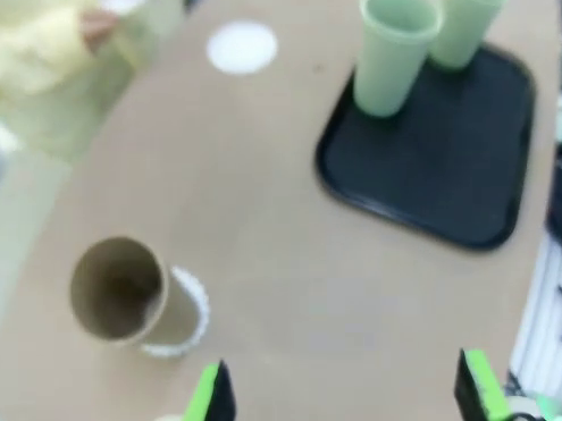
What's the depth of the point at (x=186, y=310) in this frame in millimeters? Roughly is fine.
369mm
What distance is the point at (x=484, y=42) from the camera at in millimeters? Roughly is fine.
574mm
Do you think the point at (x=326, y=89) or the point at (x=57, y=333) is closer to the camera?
the point at (x=57, y=333)
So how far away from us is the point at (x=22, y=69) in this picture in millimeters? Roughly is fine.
498mm
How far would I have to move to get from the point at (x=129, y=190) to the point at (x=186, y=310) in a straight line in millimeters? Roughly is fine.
205mm
